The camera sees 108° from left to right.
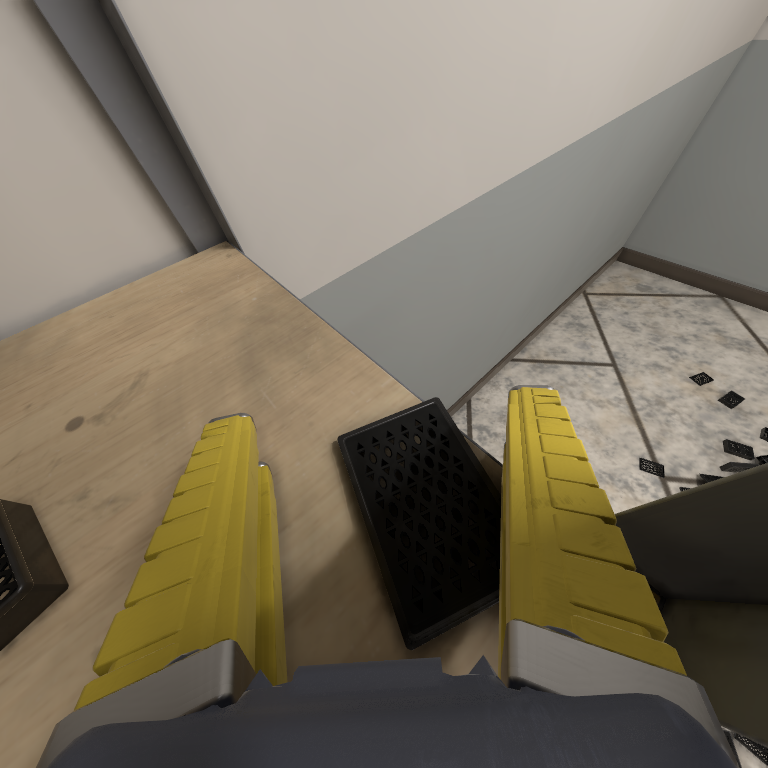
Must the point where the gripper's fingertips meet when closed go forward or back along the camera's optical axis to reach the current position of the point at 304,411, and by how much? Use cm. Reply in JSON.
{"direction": "forward", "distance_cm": 3.3}

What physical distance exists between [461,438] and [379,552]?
68mm

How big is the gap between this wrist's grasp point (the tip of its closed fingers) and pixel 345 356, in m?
0.079

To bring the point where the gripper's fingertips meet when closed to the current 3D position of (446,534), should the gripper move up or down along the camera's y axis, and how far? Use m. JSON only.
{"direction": "down", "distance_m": 0.041}

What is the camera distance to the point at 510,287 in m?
1.057

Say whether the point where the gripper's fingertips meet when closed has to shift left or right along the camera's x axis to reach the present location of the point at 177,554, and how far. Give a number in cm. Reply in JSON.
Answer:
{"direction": "left", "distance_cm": 4.9}

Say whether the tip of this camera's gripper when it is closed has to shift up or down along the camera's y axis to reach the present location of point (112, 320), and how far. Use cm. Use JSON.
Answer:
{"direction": "up", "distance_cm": 8.4}

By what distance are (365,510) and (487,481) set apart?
0.199ft

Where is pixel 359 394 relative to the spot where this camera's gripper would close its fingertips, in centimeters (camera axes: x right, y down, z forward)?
(-1.5, -2.0, 3.7)

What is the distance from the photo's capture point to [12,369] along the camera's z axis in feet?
0.736

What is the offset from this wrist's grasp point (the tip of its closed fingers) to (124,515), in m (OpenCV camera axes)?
(-0.138, 0.044, 0.005)

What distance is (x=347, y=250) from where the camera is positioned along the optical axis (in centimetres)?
46.6

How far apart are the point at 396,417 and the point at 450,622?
92 mm

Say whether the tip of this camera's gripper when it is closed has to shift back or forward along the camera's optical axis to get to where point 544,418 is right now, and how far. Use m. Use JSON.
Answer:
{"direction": "back", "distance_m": 0.041}

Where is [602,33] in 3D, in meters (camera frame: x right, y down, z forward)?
(0.456, -0.732, 0.582)

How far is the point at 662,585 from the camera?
0.368 ft

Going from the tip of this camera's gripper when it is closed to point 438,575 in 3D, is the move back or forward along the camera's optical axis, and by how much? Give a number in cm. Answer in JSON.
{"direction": "back", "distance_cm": 2.8}

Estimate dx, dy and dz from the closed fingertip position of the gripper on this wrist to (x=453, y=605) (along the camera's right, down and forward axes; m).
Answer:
(0.028, 0.061, -0.034)

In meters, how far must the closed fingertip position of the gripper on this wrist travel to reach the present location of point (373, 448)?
0.012

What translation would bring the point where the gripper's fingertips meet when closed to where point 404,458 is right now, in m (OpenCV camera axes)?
(0.012, 0.013, 0.002)
